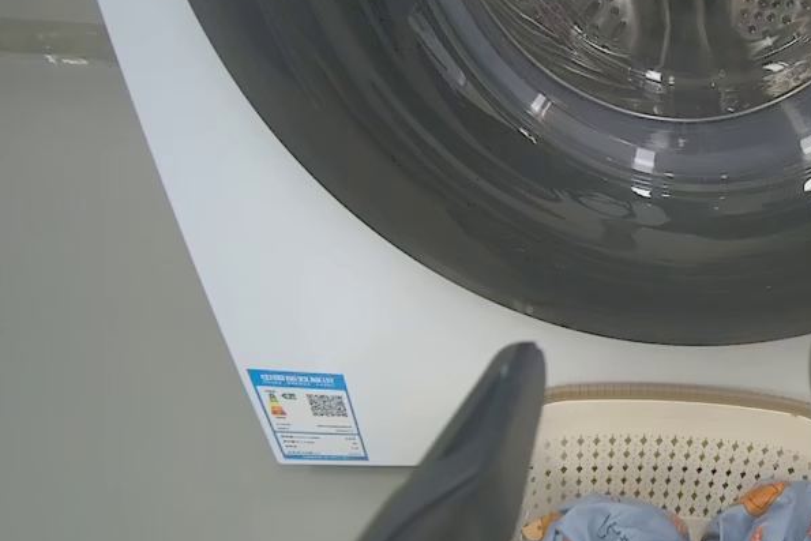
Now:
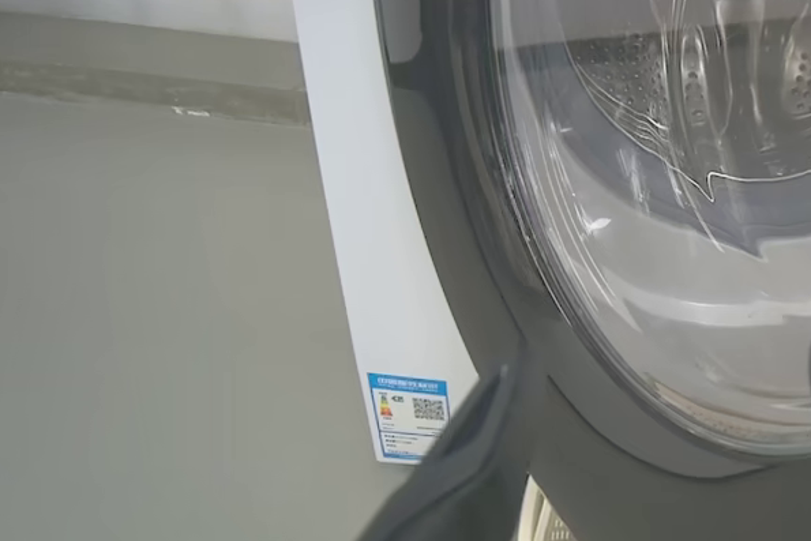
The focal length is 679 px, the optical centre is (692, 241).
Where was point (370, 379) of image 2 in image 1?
[252, 376]
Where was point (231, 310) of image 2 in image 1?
[109, 289]
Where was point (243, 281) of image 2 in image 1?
[125, 255]
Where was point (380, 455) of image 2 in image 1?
[281, 458]
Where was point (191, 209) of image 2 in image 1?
[66, 172]
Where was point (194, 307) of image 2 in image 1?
[66, 288]
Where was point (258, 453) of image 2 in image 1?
[138, 459]
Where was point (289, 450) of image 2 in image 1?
[176, 453]
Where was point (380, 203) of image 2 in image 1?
[226, 167]
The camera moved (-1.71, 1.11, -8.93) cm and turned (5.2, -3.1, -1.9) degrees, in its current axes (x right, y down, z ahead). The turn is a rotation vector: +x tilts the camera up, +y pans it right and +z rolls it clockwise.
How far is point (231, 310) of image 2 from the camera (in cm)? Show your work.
Match in image 1: (109, 289)
Lens distortion: too large to triangulate
Depth by eye ≈ 80.5 cm
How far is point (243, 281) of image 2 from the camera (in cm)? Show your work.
Match in image 1: (125, 255)
Lens distortion: too large to triangulate
Depth by eye ≈ 85.2 cm
